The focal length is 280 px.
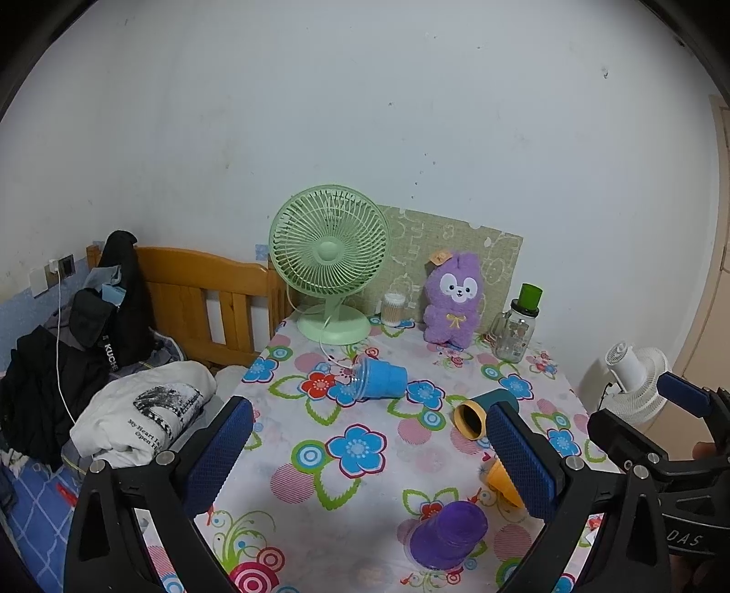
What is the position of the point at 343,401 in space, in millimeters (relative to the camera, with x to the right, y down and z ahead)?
(-39, 137, 449)

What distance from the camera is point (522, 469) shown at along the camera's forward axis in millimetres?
74

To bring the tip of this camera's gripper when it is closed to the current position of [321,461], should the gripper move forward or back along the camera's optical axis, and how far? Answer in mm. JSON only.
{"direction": "forward", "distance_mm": 206}

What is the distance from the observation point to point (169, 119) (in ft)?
1.716

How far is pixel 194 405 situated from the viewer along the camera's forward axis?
1.695 feet

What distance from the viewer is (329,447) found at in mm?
362

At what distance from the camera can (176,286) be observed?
28.49 inches

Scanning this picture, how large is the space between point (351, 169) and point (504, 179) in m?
0.374

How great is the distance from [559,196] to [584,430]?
1.873 ft

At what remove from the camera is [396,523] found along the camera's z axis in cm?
26.4

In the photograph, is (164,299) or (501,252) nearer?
(501,252)

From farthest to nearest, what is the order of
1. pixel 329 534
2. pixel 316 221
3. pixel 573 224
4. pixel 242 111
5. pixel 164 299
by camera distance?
pixel 164 299 → pixel 573 224 → pixel 242 111 → pixel 316 221 → pixel 329 534

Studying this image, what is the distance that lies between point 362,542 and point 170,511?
11.17 inches

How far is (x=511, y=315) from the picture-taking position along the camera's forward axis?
58.7cm

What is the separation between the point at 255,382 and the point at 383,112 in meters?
0.638

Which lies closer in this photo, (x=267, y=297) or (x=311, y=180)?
(x=311, y=180)

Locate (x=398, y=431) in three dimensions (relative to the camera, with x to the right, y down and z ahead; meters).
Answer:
(0.048, 0.172, 0.402)

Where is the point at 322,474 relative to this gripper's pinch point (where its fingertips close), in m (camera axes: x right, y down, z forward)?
(-0.057, 0.165, 0.189)

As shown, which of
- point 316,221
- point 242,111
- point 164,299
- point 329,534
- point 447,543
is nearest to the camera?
point 447,543

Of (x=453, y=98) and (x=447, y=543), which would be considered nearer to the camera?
(x=447, y=543)

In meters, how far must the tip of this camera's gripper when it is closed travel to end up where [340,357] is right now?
0.437

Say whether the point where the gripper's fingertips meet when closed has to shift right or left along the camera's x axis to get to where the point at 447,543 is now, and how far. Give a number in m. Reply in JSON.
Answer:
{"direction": "right", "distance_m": 0.072}

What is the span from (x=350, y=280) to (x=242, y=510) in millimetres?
411

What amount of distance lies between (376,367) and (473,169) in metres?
0.510

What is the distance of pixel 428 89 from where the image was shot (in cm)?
48.5

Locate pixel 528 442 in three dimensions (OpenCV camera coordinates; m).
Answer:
(0.055, 0.042, 0.077)

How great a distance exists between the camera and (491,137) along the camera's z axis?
522 mm
